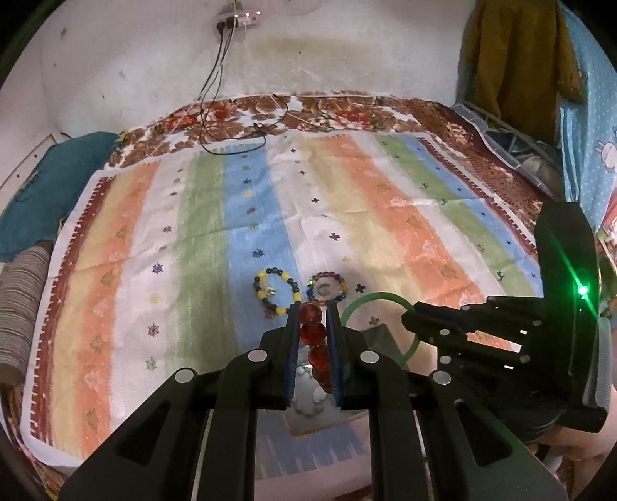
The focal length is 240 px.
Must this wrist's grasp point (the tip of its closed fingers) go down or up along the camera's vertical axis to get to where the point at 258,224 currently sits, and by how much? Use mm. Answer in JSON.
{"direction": "up", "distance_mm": 91}

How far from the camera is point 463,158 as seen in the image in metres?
0.77

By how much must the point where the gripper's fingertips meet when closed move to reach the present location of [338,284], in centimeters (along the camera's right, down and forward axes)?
(4.1, 1.2, 23.7)

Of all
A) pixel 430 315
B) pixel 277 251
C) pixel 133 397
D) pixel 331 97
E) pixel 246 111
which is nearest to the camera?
pixel 430 315

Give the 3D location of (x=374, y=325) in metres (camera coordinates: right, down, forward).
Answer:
(0.090, 0.103, 0.328)

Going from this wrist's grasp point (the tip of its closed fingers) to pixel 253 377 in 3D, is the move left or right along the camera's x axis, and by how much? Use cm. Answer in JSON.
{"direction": "left", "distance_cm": 1.9}

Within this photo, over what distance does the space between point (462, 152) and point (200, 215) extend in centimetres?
100.7

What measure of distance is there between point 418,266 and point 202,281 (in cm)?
37.5

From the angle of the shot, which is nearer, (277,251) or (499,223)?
(277,251)

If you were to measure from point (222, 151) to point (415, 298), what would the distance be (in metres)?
0.64

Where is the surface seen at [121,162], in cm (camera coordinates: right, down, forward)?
(-68.3, -32.7, 59.3)

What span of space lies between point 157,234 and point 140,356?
0.26 m

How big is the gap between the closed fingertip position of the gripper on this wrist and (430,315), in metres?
0.10

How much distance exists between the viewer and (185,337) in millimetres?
287

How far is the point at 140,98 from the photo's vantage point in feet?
2.04

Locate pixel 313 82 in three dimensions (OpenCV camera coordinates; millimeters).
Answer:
(3, -734, 818)

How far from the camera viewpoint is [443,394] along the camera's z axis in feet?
0.18

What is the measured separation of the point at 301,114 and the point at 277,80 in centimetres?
21.4

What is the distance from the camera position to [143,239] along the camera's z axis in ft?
1.31

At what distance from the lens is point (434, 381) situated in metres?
0.06

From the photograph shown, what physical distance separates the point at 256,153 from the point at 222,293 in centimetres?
45.0

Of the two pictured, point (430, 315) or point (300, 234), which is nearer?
point (430, 315)

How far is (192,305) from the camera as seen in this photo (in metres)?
0.32

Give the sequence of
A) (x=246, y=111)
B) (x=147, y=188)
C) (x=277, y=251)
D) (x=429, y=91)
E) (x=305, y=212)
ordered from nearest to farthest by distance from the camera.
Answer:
(x=277, y=251), (x=305, y=212), (x=147, y=188), (x=246, y=111), (x=429, y=91)

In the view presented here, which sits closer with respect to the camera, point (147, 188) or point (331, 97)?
point (147, 188)

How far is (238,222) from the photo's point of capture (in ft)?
1.46

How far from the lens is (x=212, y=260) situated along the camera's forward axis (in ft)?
1.25
